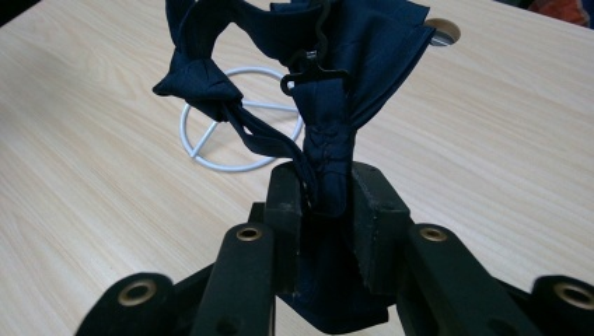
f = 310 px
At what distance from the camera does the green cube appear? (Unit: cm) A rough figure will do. No green cube in view.
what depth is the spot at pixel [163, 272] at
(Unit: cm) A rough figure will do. 26 cm.
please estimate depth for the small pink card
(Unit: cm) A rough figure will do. Not in this picture.
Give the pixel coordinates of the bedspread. Bedspread not visible.
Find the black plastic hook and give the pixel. [313, 66]
